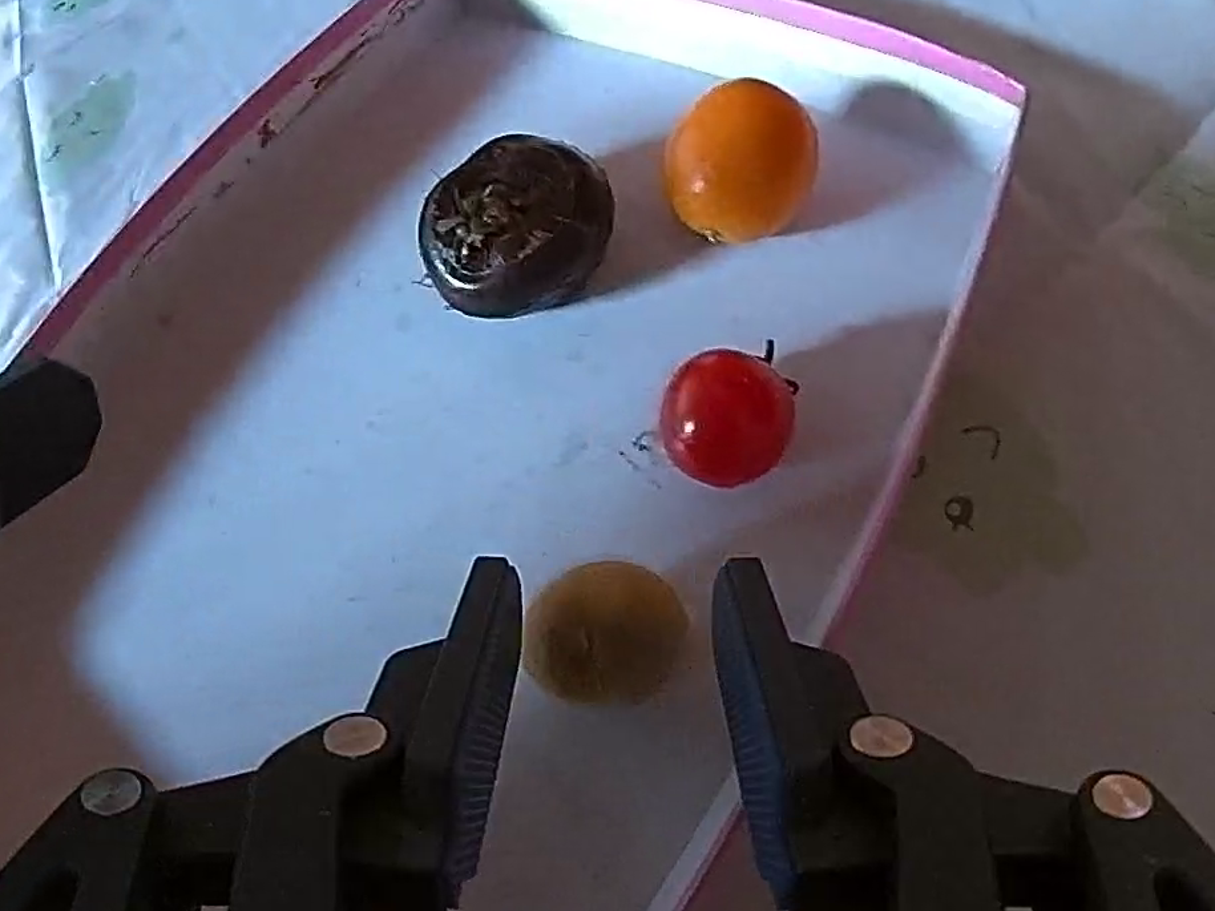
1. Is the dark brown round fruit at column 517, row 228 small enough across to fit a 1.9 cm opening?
no
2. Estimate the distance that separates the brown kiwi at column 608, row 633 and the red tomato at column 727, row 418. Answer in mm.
44 mm
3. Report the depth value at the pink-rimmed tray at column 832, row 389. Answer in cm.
17 cm
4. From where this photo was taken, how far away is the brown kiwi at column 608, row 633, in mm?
134 mm
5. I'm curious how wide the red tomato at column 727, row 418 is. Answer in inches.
1 in
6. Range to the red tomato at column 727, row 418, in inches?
6 in
